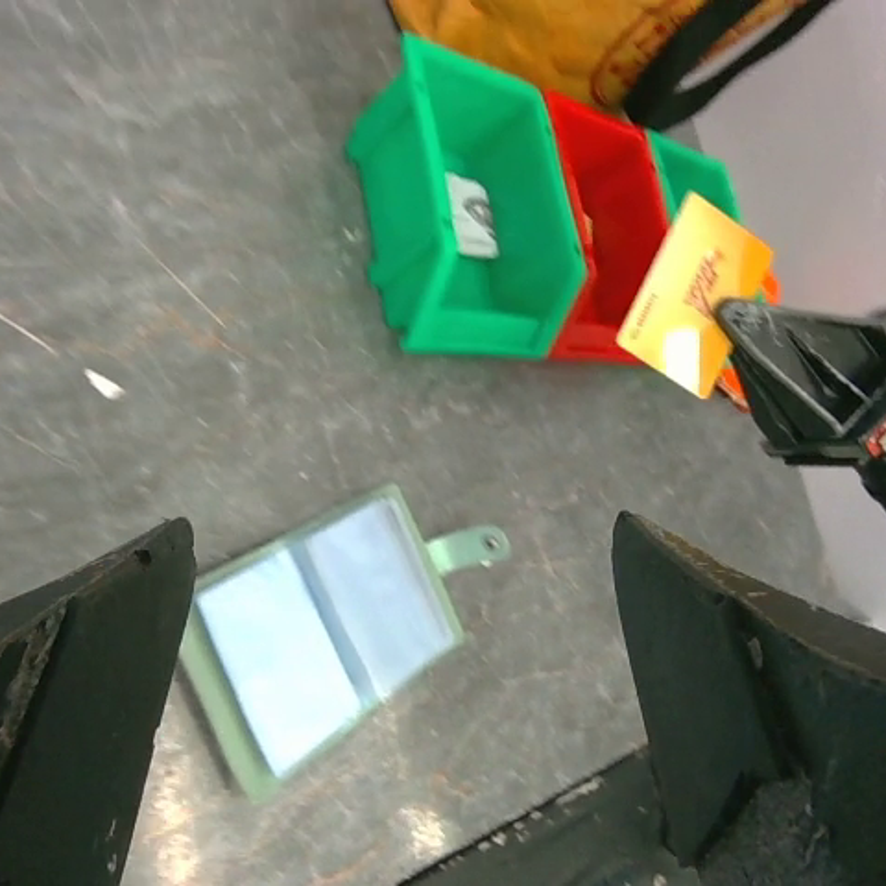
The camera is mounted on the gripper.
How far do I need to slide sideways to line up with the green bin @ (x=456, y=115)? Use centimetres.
Estimate: 3.4 cm right.
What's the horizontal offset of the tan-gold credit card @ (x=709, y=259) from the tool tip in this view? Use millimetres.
It's 147 mm right.
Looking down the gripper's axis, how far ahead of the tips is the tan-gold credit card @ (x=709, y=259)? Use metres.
I'd say 0.211 m.
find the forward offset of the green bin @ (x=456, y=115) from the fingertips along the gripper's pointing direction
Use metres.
Looks like 0.404 m.
